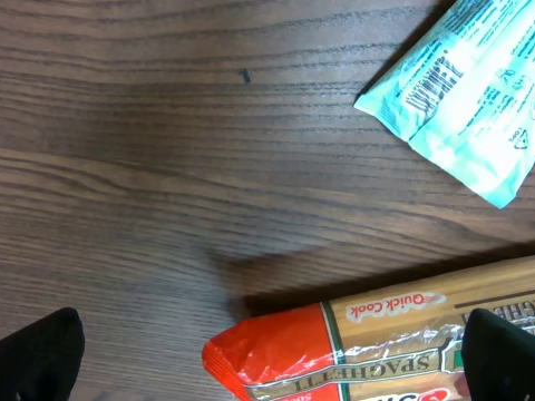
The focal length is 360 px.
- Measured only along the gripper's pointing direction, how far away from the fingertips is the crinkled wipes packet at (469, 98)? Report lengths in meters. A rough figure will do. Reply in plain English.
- The remaining forward travel before the fingers are even with the crinkled wipes packet at (469, 98) is 0.09 meters.
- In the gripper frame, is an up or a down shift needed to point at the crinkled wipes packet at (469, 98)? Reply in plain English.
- In gripper coordinates, the vertical direction toward the crinkled wipes packet at (469, 98) is up.
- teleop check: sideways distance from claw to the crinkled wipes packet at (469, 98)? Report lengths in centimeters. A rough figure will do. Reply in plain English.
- The side offset from the fingertips to the crinkled wipes packet at (469, 98) works out to 9 centimeters to the right.
